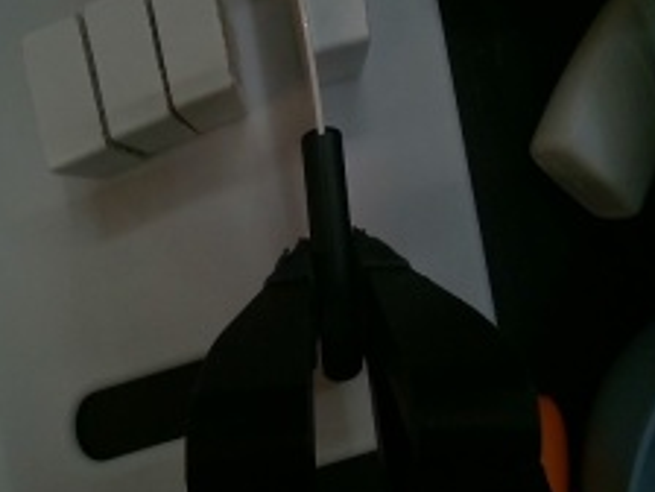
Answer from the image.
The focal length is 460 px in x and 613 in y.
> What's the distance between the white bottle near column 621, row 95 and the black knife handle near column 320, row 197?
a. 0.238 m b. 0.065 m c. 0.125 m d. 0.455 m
c.
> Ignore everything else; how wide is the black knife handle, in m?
0.011 m
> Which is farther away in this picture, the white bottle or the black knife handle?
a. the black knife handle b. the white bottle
b.
